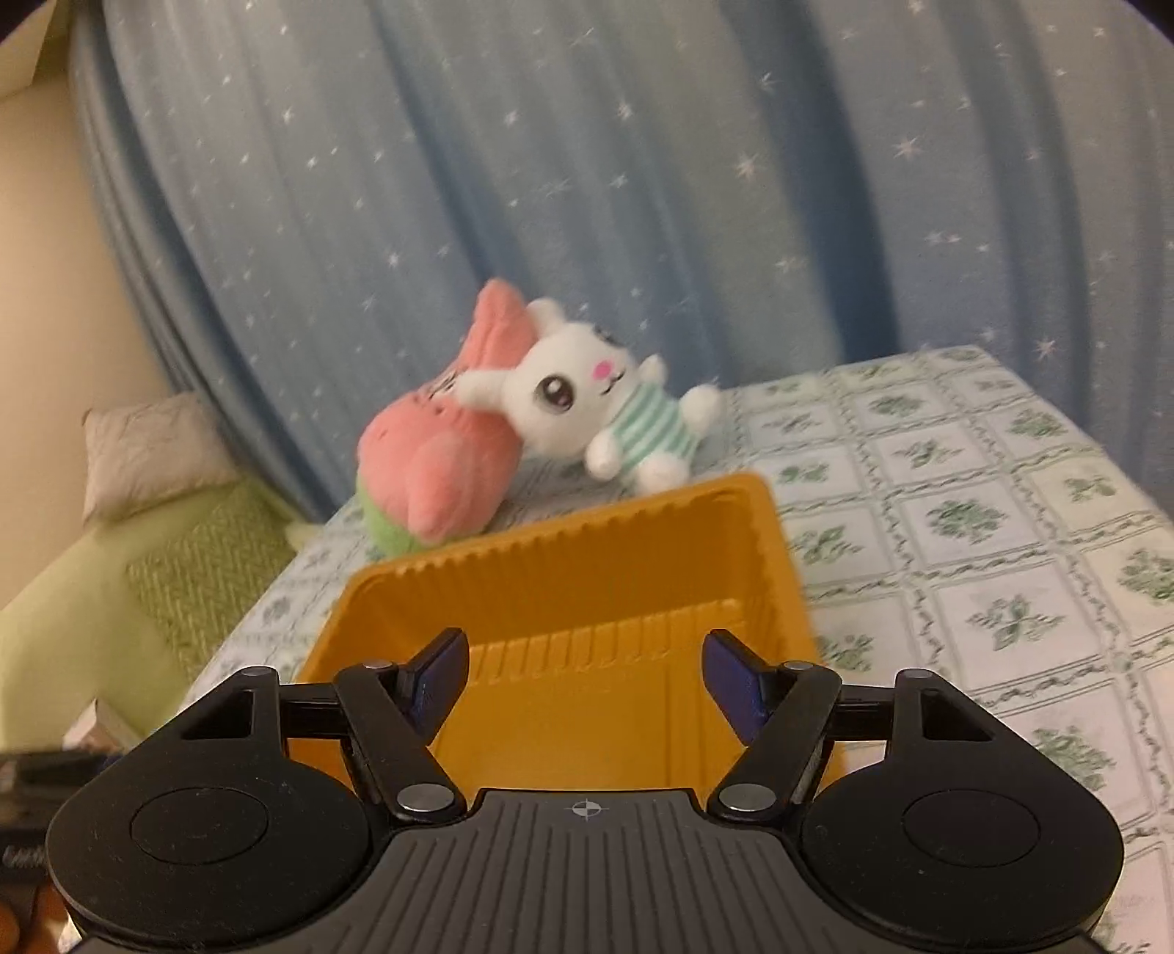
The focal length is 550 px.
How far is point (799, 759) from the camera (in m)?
0.064
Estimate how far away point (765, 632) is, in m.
0.233
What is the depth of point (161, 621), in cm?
96.6
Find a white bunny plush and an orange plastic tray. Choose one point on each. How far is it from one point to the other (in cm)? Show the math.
White bunny plush: pixel (577, 395), depth ~ 39.6 cm
Orange plastic tray: pixel (588, 614), depth ~ 32.5 cm
Gap in the image plane ~ 14.6 cm
Depth gap = 39.6 - 32.5 = 7.1 cm
Distance = sqrt(gap in the image plane**2 + depth gap**2) = sqrt(14.6**2 + 7.1**2) = 16.2 cm
